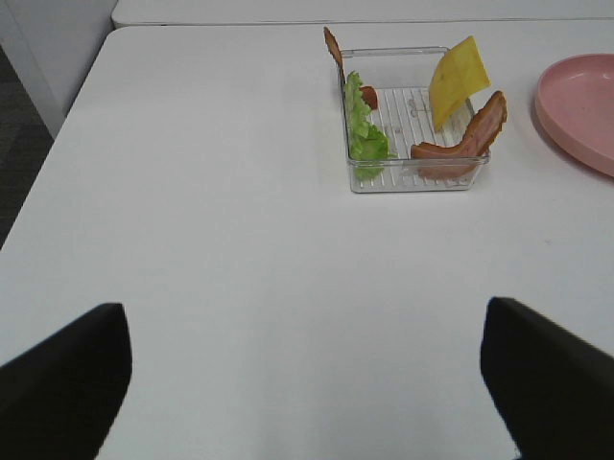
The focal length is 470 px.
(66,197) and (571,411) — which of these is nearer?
(571,411)

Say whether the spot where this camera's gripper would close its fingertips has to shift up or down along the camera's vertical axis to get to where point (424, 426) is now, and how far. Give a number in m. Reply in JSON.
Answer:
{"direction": "down", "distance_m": 0.120}

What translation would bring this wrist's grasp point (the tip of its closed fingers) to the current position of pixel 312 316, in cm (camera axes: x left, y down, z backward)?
(-0.6, 5.6, -26.6)

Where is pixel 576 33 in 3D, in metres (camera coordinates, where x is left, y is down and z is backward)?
(-0.376, -0.245, -0.663)

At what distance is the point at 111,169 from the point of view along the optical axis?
50.0 centimetres

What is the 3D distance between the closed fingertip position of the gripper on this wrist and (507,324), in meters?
0.048

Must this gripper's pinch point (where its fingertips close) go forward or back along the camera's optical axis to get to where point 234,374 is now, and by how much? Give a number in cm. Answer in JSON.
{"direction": "forward", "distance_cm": 23.6}

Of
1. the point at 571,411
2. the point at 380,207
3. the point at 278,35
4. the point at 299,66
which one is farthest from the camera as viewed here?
the point at 278,35

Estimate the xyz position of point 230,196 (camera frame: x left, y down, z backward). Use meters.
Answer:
(0.075, -0.012, -0.474)

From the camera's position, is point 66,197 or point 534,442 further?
point 66,197

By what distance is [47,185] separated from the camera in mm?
486

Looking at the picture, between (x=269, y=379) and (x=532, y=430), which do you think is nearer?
(x=532, y=430)

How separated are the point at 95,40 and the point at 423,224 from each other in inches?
20.17

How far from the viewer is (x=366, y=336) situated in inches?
14.76

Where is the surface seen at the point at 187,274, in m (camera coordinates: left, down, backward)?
(0.103, 0.057, -0.414)

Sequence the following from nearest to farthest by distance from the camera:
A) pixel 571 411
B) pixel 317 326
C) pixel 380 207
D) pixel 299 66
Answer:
1. pixel 571 411
2. pixel 317 326
3. pixel 380 207
4. pixel 299 66

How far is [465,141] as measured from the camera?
476 mm

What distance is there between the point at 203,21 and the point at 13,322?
48.5cm

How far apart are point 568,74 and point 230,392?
1.733 feet

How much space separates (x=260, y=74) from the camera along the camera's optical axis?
0.610 m

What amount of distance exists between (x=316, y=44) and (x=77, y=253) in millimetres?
411

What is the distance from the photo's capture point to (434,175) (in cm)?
46.2

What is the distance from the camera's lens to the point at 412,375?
35.5cm

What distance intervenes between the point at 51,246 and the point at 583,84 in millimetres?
613

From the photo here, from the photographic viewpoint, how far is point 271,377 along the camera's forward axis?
355 mm

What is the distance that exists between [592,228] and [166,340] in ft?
1.290

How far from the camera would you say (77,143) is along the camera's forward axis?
52.7 cm
